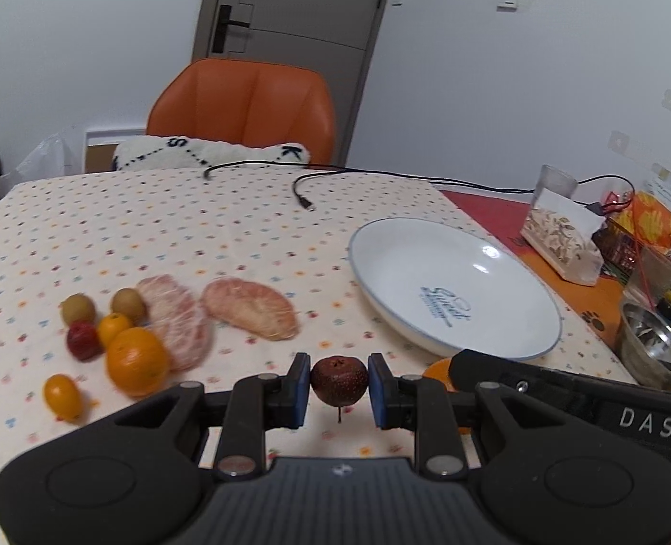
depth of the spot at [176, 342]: 20 centimetres
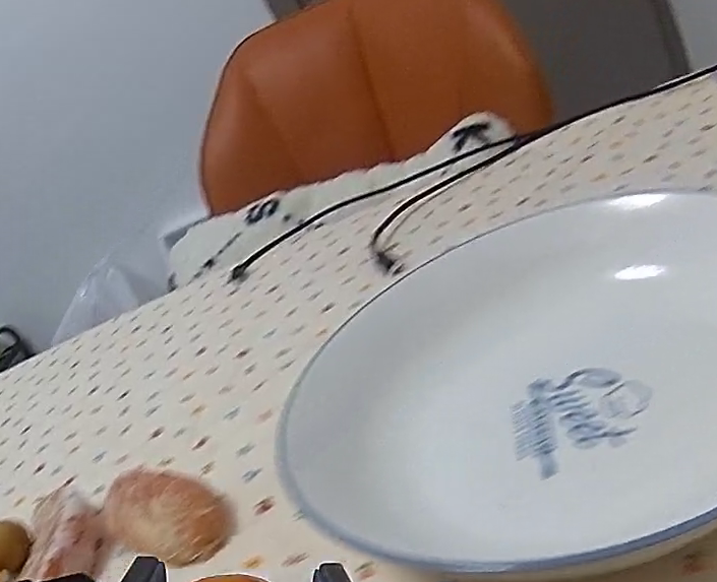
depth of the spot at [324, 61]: 95 centimetres
